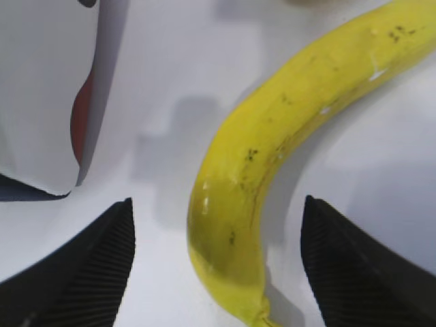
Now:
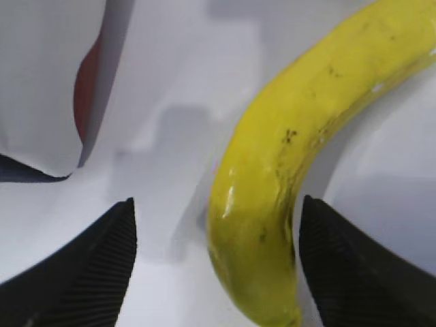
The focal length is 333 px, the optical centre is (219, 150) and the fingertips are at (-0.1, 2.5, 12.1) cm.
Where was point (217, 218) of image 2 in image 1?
[194, 225]
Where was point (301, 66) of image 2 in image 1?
[260, 95]
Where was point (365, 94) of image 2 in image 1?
[314, 116]
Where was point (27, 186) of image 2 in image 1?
[31, 204]
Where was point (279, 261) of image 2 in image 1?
[247, 260]
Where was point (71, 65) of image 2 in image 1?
[65, 103]
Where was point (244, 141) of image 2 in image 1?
[215, 159]
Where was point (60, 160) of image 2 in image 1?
[60, 180]
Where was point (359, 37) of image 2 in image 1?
[307, 69]
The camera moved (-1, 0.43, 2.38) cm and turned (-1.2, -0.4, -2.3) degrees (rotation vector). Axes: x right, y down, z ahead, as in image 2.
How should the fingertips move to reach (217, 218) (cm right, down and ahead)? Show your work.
Same point in image 1: (194, 225)
Lens distortion: small
With the camera's turn undone = (194, 225) rotated by (1.2, 0.4, 2.3) degrees = (194, 217)
Shift in x = 194 - 217 = -23 px
Pixels from centre = 194 - 219 = -25 px
Depth = (focal length · move right - pixels from centre · move ahead) / shift = (333 · (-1) - (-25) · 2.38) / (-23) = (-333 - (-59.5)) / (-23) = -273.5 / (-23) = 11.9 cm
Right of the camera = (x - centre x) · depth / focal length = (217 - 219) · 11.9 / 333 = -0.1 cm
Down from the camera = (y - centre y) · depth / focal length = (218 - 150) · 11.9 / 333 = 2.4 cm
From the fingertips = (right, down, depth) - fingertips = (-0.1, 2.4, 11.9) - (-0.1, 2.5, 12.1) = (0.0, -0.1, -0.2) cm
Between the fingers? yes
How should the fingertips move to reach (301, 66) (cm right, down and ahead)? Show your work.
Same point in image 1: (260, 95)
Lens distortion: small
With the camera's turn undone = (260, 95) rotated by (1.2, 0.4, 2.3) degrees = (265, 90)
Shift in x = 265 - 301 = -36 px
Pixels from centre = 265 - 219 = 46 px
Depth = (focal length · move right - pixels from centre · move ahead) / shift = (333 · (-1) - 46 · 2.38) / (-36) = (-333 - 109.48) / (-36) = -442.48 / (-36) = 12.3 cm
Right of the camera = (x - centre x) · depth / focal length = (301 - 219) · 12.3 / 333 = 3.0 cm
Down from the camera = (y - centre y) · depth / focal length = (66 - 150) · 12.3 / 333 = -3.1 cm
From the fingertips = (right, down, depth) - fingertips = (3.0, -3.1, 12.3) - (-0.1, 2.5, 12.1) = (3.1, -5.6, 0.2) cm
Between the fingers? no
